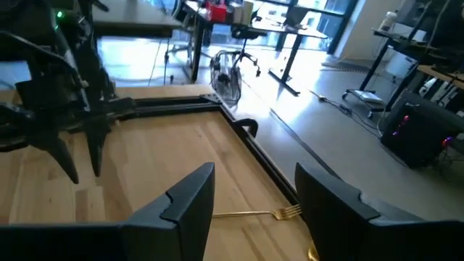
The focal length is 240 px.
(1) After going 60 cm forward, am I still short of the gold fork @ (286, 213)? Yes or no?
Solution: No.
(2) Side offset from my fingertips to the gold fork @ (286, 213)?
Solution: 96 mm to the right.
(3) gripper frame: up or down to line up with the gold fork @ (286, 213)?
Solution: Down.
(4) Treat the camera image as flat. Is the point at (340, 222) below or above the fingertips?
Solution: Below.
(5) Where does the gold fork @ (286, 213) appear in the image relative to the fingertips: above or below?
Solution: Below.
